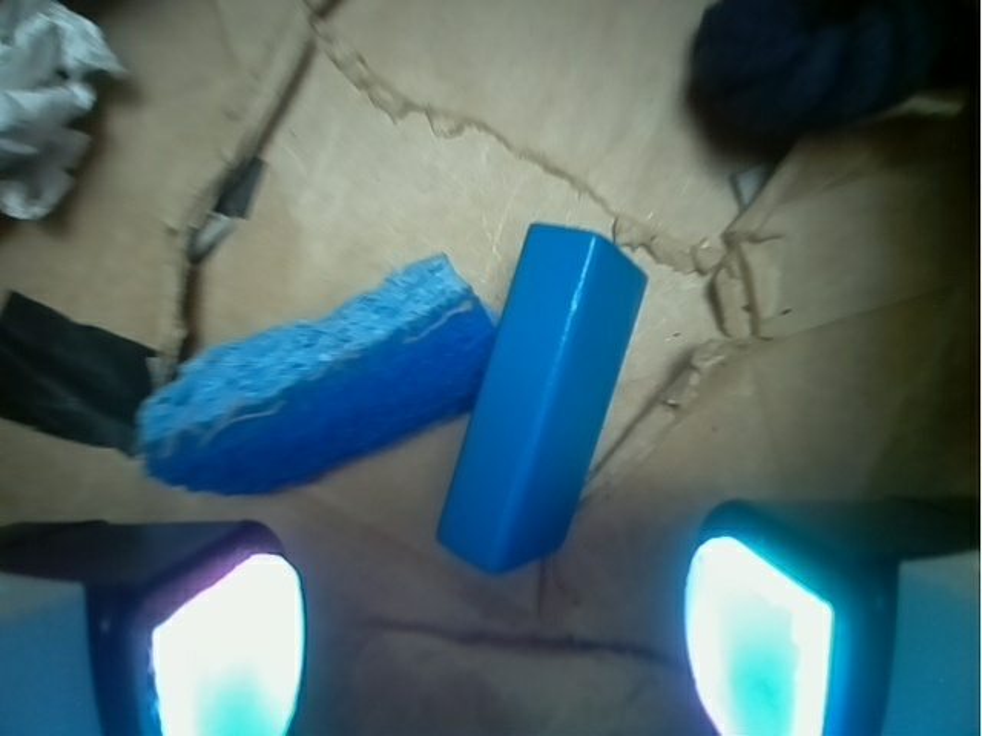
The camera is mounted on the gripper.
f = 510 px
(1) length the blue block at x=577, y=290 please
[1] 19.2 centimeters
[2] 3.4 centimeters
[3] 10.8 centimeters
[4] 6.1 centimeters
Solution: 4
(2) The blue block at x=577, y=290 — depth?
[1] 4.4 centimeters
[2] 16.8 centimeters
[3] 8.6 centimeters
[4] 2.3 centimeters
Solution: 3
